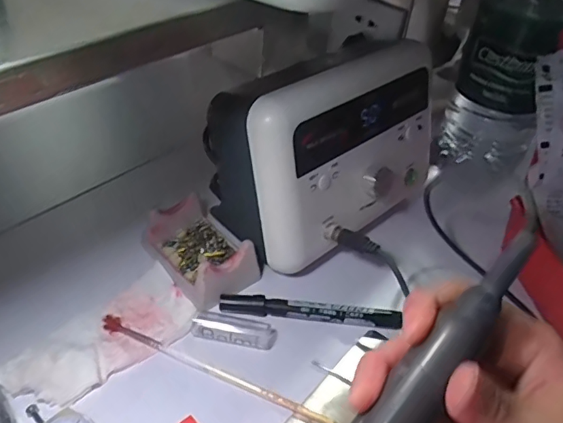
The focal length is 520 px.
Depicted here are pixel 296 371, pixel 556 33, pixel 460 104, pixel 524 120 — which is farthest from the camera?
pixel 460 104

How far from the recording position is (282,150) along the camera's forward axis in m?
0.386

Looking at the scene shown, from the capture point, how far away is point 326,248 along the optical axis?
1.424 feet

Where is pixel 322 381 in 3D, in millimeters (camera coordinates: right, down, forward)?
(30, 125, 381)

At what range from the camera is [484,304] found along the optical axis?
0.224m

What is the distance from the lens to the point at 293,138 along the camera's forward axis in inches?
15.10

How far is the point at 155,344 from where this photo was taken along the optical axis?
38.4 cm

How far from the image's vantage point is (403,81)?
1.536 ft

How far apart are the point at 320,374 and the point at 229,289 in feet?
0.323

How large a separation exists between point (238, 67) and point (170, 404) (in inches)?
21.66

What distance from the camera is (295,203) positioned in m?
0.410

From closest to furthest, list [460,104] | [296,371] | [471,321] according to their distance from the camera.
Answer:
[471,321], [296,371], [460,104]

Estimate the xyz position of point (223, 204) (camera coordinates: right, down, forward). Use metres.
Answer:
(-0.051, -0.006, 0.463)

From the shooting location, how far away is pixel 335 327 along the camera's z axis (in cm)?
41.1

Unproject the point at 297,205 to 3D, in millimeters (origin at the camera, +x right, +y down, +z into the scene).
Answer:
(12, -4, 411)

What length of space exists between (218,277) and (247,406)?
0.101m

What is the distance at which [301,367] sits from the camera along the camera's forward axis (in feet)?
1.267

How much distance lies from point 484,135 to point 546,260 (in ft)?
0.663

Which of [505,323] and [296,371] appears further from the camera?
[296,371]

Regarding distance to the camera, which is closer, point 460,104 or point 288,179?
point 288,179

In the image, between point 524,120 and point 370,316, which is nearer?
point 370,316

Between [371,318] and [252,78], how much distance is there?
485 mm

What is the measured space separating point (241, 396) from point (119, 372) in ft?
0.288
